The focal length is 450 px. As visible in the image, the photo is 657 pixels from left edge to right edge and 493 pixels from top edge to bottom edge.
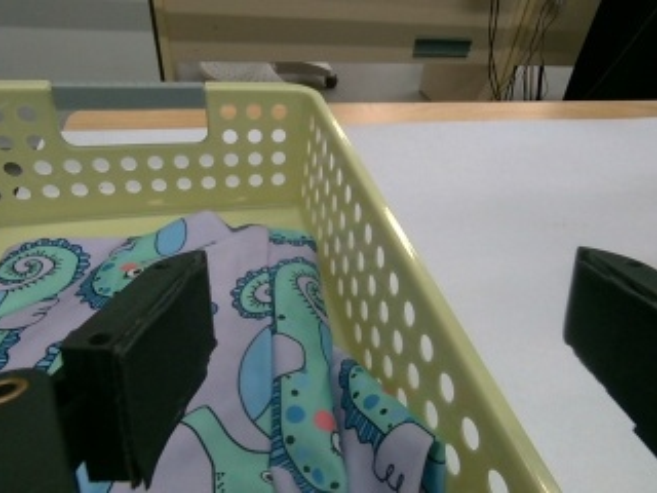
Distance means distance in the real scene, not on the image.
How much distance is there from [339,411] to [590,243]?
24.4 cm

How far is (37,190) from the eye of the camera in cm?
26.4

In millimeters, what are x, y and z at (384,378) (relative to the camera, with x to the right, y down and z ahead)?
(23, 53, 178)

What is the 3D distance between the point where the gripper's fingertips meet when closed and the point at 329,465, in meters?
0.074

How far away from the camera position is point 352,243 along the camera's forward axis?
0.212 m

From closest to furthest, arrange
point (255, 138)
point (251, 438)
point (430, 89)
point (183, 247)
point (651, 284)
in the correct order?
point (651, 284) → point (251, 438) → point (183, 247) → point (255, 138) → point (430, 89)

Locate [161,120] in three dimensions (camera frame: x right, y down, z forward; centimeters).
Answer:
(-16.5, -12.4, 44.3)

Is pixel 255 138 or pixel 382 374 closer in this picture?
pixel 382 374

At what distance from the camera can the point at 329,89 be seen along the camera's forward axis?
2.067m

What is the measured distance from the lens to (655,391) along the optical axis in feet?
0.229

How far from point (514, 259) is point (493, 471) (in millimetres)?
200

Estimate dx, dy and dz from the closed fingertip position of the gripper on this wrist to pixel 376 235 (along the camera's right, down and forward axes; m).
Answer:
(0.007, -0.012, 0.070)

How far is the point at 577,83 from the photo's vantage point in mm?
1430

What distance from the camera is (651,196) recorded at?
375 mm

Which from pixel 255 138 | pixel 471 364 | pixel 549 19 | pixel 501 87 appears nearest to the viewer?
pixel 471 364

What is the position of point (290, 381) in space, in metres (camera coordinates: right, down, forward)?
(-0.014, 0.051, 0.168)

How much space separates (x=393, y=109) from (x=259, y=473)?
44.7 centimetres

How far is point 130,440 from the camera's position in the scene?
64mm

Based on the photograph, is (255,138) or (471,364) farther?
(255,138)

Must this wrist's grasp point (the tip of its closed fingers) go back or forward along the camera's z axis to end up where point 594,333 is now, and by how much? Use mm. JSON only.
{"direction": "back", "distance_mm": 30}

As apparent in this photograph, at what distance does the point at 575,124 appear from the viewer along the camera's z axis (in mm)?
479

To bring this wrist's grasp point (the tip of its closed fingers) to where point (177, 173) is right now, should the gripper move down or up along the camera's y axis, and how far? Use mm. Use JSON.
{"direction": "up", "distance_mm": 53}

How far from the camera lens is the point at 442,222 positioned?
12.55 inches

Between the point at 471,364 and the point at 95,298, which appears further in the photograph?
the point at 95,298

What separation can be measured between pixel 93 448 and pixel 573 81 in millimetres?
1716

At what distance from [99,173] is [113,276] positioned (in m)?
0.092

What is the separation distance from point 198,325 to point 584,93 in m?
1.654
